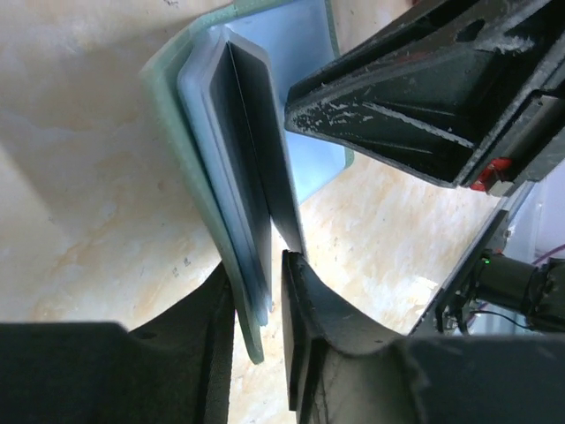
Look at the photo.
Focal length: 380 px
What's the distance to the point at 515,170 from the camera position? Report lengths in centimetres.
15.5
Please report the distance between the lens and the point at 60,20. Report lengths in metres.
0.114
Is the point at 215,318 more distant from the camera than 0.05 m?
yes
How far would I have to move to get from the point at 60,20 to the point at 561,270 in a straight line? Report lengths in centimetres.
50.3
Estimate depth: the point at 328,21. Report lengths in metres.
0.197
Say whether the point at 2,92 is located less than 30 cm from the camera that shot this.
yes
